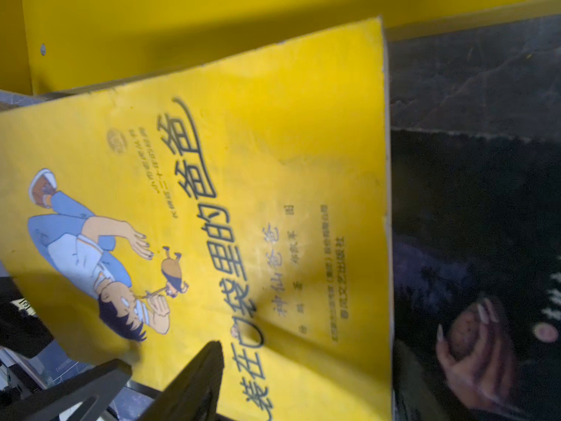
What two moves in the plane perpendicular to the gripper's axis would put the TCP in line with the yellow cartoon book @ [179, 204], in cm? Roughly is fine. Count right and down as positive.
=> (-5, -5)
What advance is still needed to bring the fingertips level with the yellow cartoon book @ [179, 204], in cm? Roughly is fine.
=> 3
